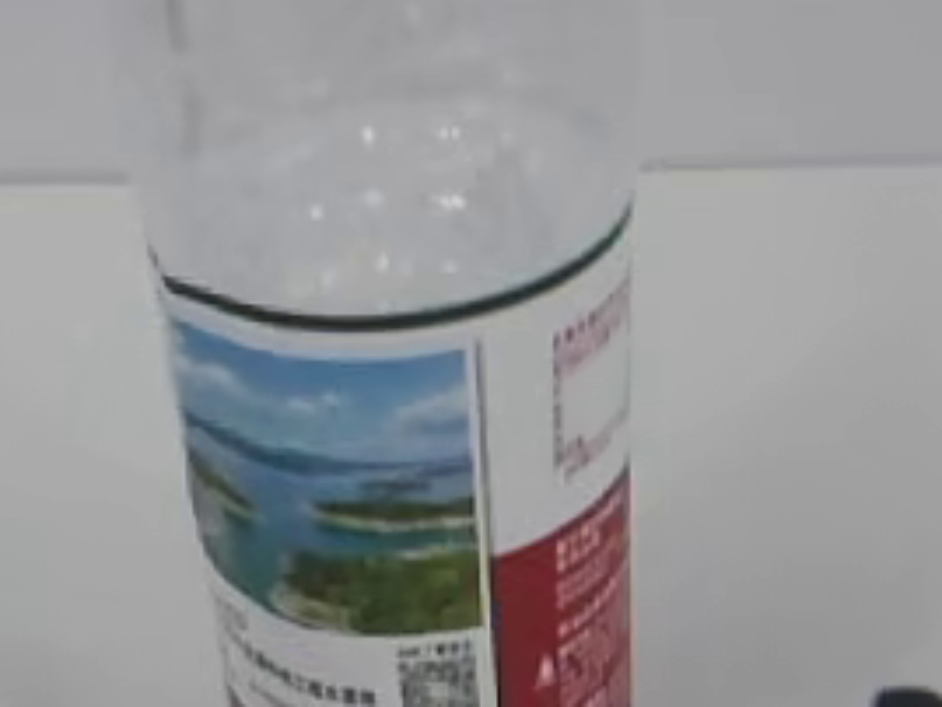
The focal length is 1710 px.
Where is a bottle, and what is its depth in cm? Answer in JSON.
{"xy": [302, 40], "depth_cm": 18.6}
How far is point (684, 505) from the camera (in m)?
0.361
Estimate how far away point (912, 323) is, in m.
0.411
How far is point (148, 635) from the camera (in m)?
0.342
